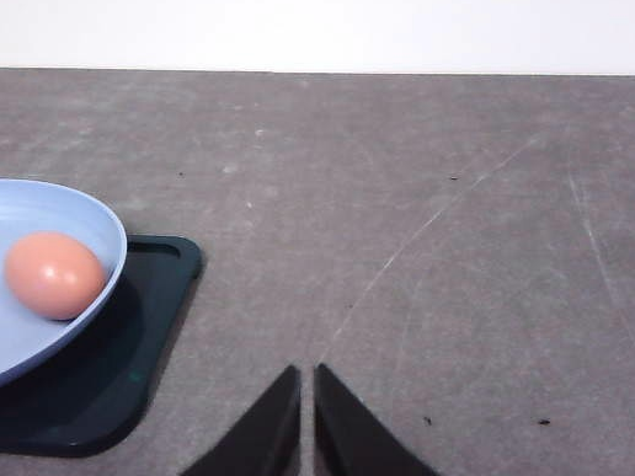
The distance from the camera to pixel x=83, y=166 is 46.5 cm.
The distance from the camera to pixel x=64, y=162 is 47.1 cm.
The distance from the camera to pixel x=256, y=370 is 27.6 cm.
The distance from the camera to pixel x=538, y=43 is 67.5 cm.
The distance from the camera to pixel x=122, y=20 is 66.2 cm.
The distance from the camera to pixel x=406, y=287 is 33.5 cm.
